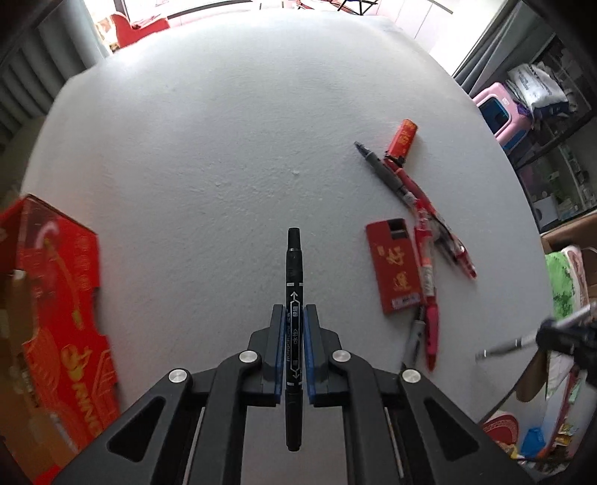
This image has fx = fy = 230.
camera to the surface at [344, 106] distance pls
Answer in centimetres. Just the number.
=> 19.5
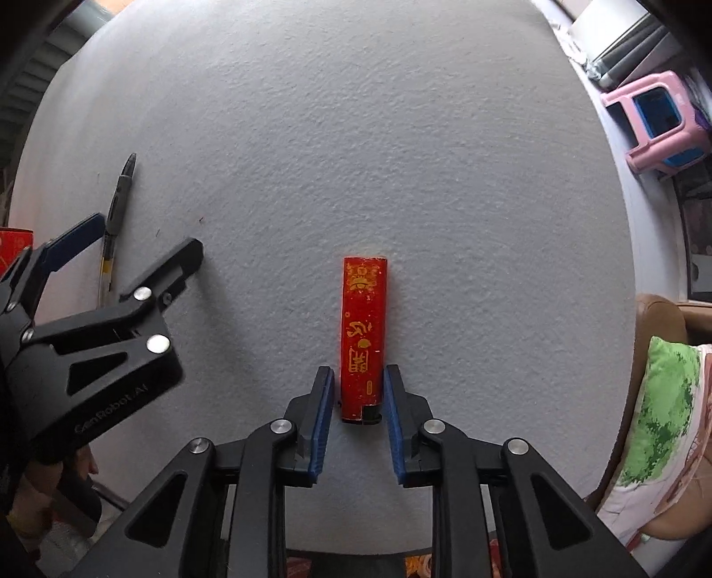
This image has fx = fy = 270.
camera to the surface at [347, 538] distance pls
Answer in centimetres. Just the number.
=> 15.4
